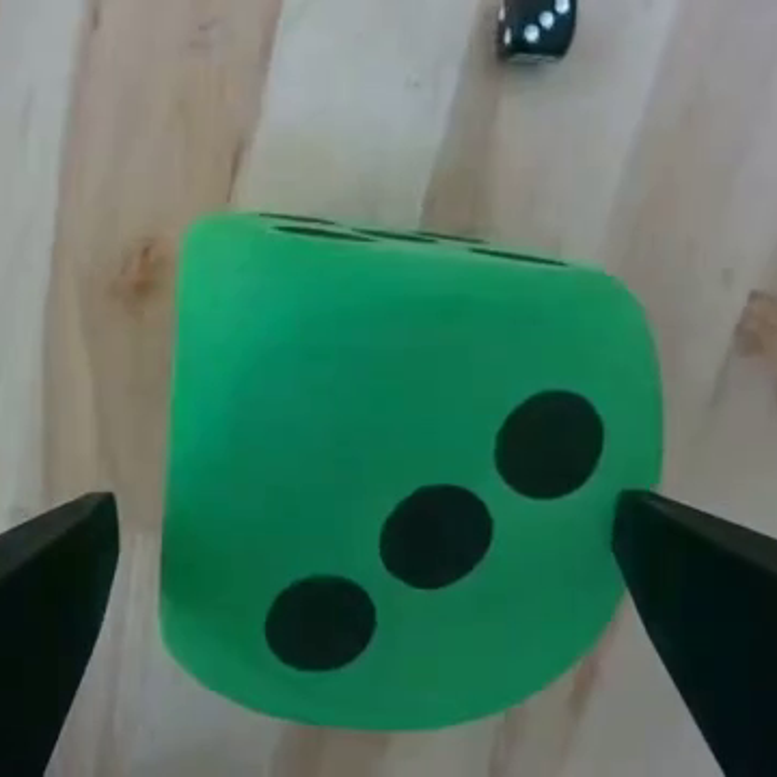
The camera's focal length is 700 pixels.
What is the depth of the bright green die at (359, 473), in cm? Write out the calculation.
Actual span ≈ 6.9 cm
Endpoints: (170, 462), (620, 490)
Apparent span = √((620 - 170)² + (490 - 462)²) = 451 px
Distance from the camera = focal length · actual span / apparent span = 700 · 6.9 / 451 = 10.7 cm
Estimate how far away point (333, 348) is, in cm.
9.5
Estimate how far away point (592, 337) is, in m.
0.10
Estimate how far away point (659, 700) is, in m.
0.21
